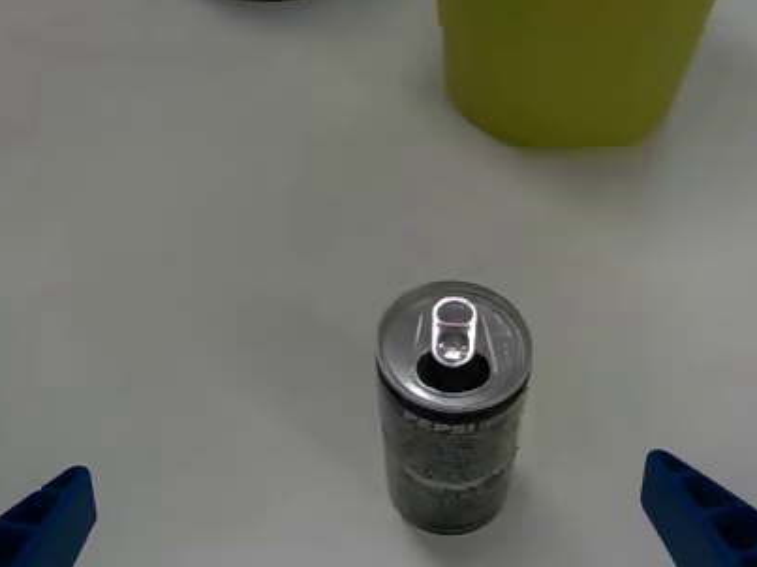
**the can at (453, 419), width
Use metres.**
approximately 0.049 m

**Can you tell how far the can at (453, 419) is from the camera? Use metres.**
approximately 0.230 m

